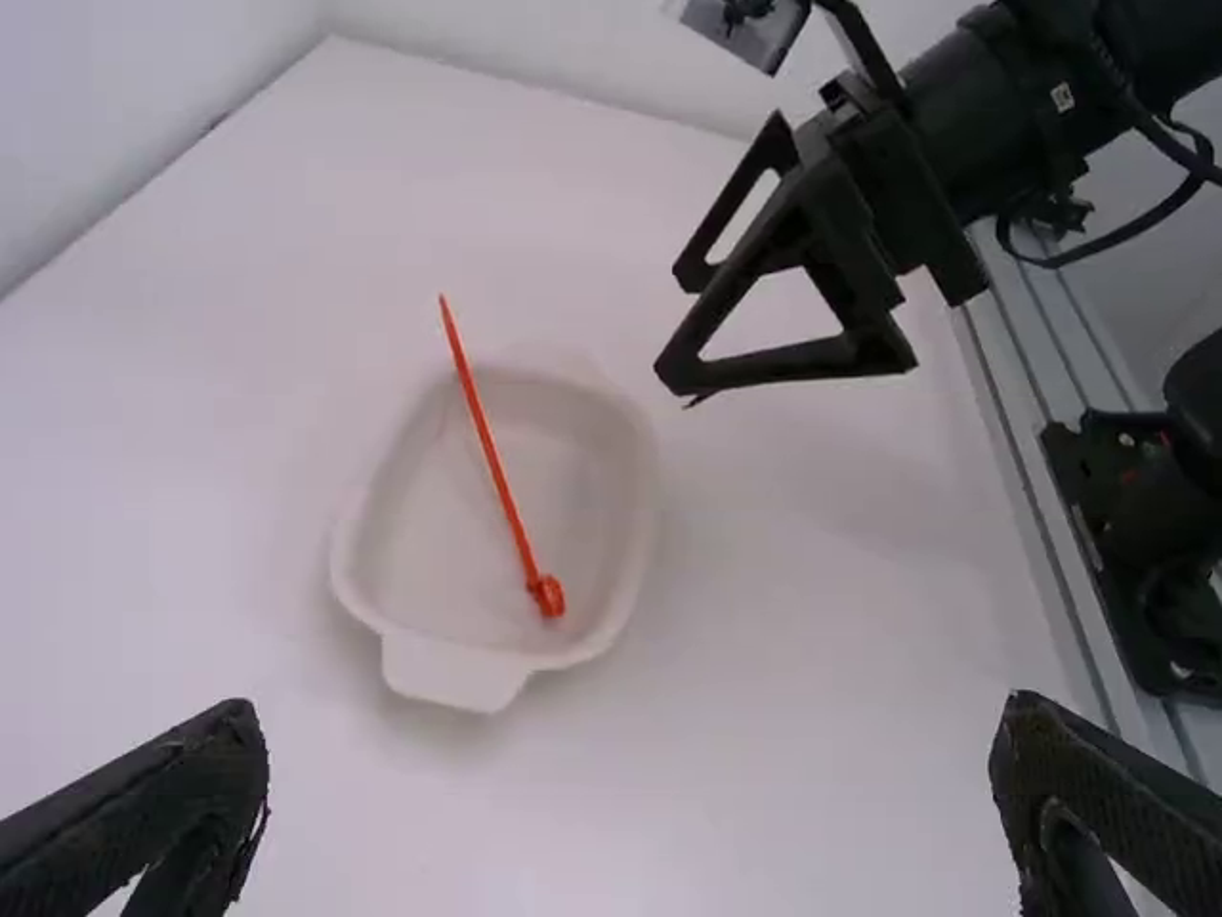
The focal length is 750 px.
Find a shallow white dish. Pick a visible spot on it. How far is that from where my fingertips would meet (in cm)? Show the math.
Where the fingertips would meet: pixel (631, 736), depth ~ 9.5 cm
Shallow white dish: pixel (426, 568), depth ~ 38.2 cm
Ahead = object depth - fingertip depth = 38.2 - 9.5 = 28.7 cm
Right of the fingertips ~ -10.3 cm
Down from the fingertips ~ 1.8 cm
Straight-line distance = sqrt(ahead**2 + right**2 + down**2) = sqrt(28.7**2 + (-10.3)**2 + 1.8**2) = 30.5 cm
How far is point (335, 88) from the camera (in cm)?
72.6
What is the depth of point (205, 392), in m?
0.434
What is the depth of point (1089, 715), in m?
0.400
